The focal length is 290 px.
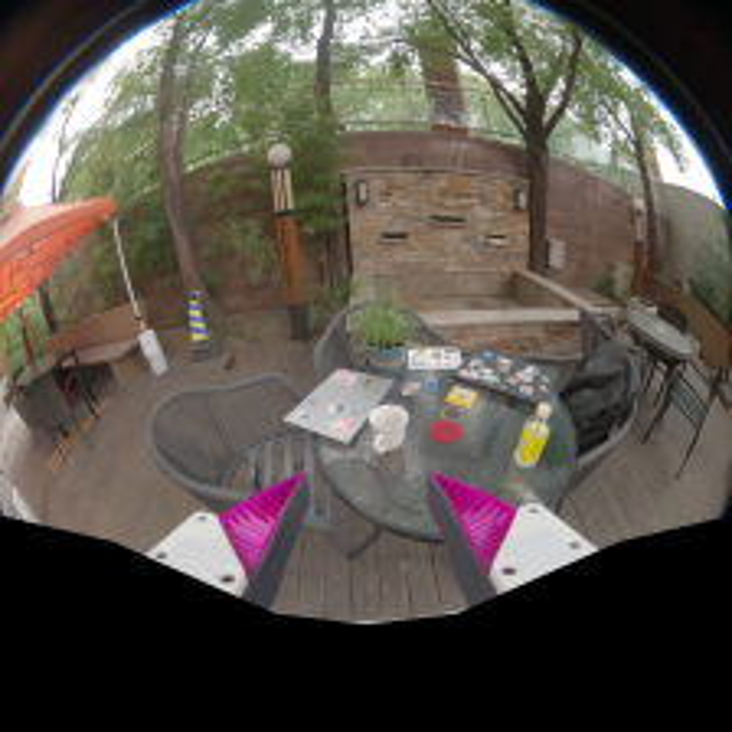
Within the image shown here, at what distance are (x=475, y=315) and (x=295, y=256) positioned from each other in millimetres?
1758

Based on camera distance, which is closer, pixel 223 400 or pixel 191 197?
pixel 223 400

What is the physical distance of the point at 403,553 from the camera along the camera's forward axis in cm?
116.2

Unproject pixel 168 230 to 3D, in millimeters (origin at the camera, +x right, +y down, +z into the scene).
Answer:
(-2651, -1781, 2756)

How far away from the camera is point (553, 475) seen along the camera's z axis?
1.827 ft

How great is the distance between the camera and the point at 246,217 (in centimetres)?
297.5

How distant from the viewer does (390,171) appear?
292.2 cm

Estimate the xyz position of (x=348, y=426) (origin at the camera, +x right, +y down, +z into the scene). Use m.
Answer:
(-0.054, 0.170, 0.771)

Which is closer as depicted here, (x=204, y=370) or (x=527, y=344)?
(x=527, y=344)

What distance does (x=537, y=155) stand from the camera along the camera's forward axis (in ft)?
8.253

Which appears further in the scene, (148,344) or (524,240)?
(524,240)

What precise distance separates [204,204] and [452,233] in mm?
3234

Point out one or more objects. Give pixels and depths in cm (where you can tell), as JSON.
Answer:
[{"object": "potted plant", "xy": [383, 331], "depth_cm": 94.1}, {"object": "round glass patio table", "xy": [338, 482]}, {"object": "yellow container", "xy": [534, 442], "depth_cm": 55.3}, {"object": "red umbrella", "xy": [47, 246]}, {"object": "white cup", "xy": [390, 426]}, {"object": "stone fireplace wall", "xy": [436, 223], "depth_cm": 326.1}]

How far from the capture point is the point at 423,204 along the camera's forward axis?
3.135 metres

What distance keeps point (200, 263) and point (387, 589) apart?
4.153m

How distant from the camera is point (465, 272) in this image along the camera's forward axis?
3594mm

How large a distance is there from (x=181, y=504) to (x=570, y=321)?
3.281 meters

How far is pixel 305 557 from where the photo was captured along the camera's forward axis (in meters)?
1.160
